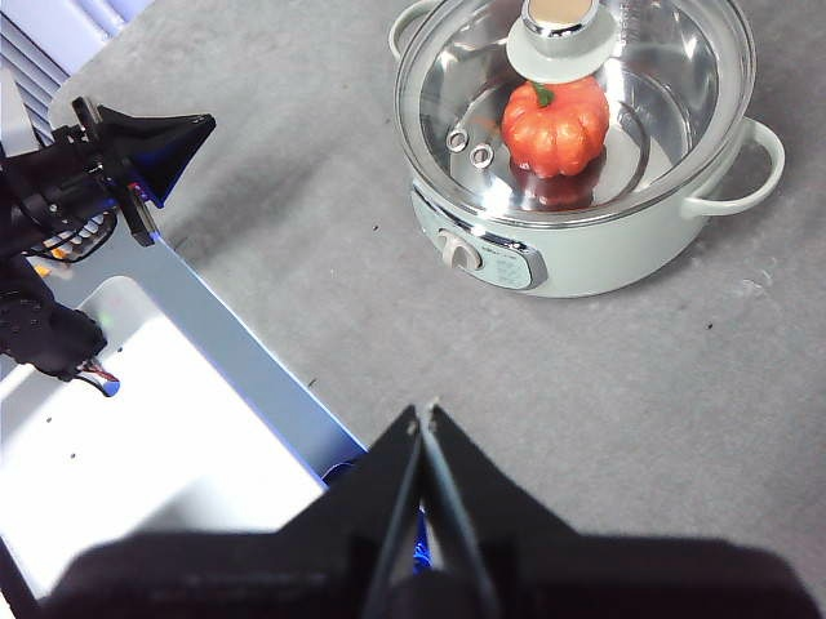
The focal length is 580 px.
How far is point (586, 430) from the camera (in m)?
0.446
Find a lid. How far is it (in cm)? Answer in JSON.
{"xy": [580, 111], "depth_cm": 42.2}
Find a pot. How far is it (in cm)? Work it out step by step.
Location: (605, 245)
Endpoints: (404, 149), (784, 149)
Size in the image = 784 - 404 = 380 px
Actual size ~ 24.4 cm
Distance from the camera = focal length * actual size / size in the image = 580 * 24.4 / 380 = 37.2 cm
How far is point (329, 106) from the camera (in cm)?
62.6
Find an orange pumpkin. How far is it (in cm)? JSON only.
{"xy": [556, 124], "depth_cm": 42.5}
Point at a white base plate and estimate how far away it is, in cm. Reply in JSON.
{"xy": [142, 426], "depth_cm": 53.6}
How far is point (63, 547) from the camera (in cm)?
51.1
